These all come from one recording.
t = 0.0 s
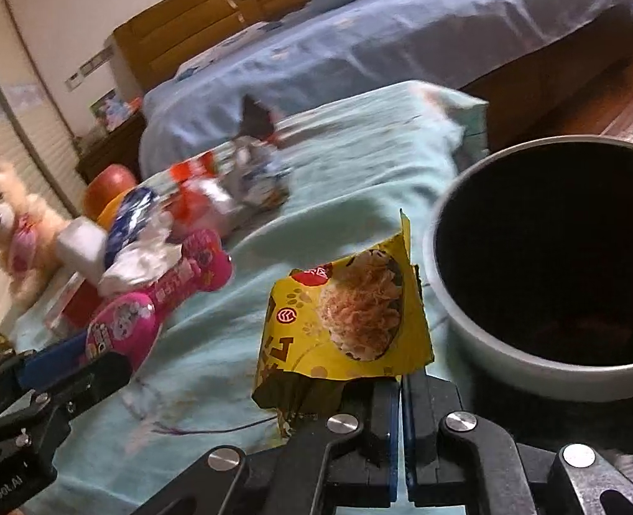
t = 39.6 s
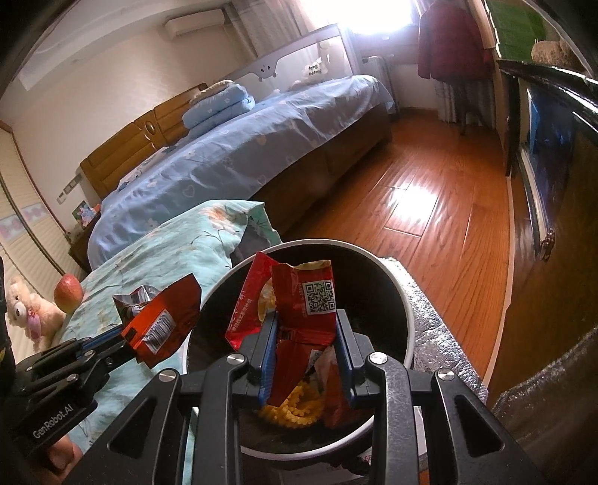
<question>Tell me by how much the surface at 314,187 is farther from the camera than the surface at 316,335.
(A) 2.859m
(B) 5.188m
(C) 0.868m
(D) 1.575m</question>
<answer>C</answer>
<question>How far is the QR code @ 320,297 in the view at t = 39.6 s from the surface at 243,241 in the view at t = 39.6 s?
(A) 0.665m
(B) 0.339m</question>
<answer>B</answer>
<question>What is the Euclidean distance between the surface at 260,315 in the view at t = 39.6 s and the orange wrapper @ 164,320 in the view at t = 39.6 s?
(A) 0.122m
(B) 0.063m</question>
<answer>B</answer>
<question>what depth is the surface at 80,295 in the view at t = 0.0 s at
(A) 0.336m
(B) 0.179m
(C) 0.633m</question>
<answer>A</answer>
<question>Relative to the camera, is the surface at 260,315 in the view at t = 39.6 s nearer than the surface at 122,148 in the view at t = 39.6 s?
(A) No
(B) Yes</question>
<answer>B</answer>
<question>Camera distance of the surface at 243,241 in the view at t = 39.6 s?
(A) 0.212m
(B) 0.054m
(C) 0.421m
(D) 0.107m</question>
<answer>C</answer>
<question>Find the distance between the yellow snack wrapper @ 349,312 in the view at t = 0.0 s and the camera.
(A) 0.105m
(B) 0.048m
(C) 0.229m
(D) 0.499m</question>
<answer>A</answer>
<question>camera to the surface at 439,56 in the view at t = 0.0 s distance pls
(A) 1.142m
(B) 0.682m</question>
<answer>B</answer>
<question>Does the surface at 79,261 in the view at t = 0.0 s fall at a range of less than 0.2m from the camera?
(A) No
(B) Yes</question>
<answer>A</answer>
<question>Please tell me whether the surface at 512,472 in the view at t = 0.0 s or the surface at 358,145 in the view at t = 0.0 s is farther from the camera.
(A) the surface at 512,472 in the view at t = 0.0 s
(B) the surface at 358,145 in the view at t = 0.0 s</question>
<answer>B</answer>
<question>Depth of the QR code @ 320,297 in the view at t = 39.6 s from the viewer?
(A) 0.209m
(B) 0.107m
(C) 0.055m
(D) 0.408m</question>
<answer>B</answer>
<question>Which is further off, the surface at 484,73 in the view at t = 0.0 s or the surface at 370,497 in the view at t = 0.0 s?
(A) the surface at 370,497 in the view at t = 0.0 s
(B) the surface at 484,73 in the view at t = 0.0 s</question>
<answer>B</answer>
